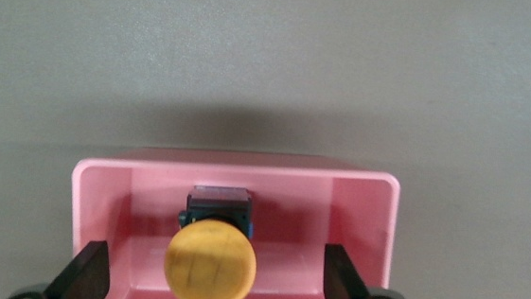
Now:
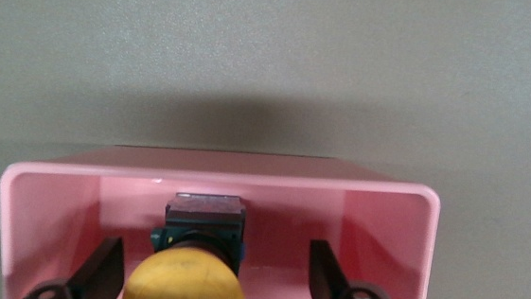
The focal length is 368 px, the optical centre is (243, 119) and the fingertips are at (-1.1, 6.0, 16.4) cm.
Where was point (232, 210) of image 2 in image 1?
[241, 198]
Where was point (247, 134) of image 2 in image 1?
[251, 137]
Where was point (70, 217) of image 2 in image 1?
[113, 204]
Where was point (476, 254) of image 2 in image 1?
[440, 234]
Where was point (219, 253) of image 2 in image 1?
[234, 225]
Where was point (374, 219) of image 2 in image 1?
[353, 202]
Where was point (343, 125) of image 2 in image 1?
[330, 129]
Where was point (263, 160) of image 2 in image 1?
[265, 158]
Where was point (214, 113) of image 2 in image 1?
[224, 120]
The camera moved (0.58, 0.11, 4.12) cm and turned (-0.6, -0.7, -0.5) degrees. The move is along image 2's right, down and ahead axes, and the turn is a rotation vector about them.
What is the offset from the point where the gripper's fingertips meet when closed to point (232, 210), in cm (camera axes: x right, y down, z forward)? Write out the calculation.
Match in image 1: (241, 198)
Lens distortion: small
With the camera's turn undone = (241, 198) rotated by (0.6, 0.7, 0.5) degrees = (245, 194)
Disparity in y = 194 - 210 = -16 px
Pixels from centre = 194 - 119 = 75 px
Depth = (focal length * move down - pixels from centre * move ahead) / disparity = (368 * 0.11 - 75 * 4.12) / (-16) = (40.48 - 309) / (-16) = -268.52 / (-16) = 16.8 cm
Right of the camera = (x - centre x) * depth / focal length = (232 - 243) * 16.8 / 368 = -0.5 cm
Down from the camera = (y - centre y) * depth / focal length = (210 - 119) * 16.8 / 368 = 4.2 cm
From the fingertips = (right, down, depth) - fingertips = (-0.5, 4.2, 16.8) - (-1.1, 6.0, 16.4) = (0.6, -1.8, 0.4) cm
Would the fingertips close on that exact spot? maybe
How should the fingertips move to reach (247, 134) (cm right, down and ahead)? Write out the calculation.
Match in image 1: (251, 137)
Lens distortion: small
With the camera's turn undone = (251, 137) rotated by (0.6, 0.7, 0.5) degrees = (255, 133)
Disparity in x = 255 - 247 = 8 px, too small to triangulate
Depth by eye: about 18.8 cm
Right of the camera = (x - centre x) * depth / focal length = (247 - 243) * 18.8 / 368 = 0.2 cm
Down from the camera = (y - centre y) * depth / focal length = (134 - 119) * 18.8 / 368 = 0.8 cm
From the fingertips = (right, down, depth) - fingertips = (0.2, 0.8, 18.8) - (-1.1, 6.0, 16.4) = (1.3, -5.2, 2.4) cm
Would the fingertips close on that exact spot? no
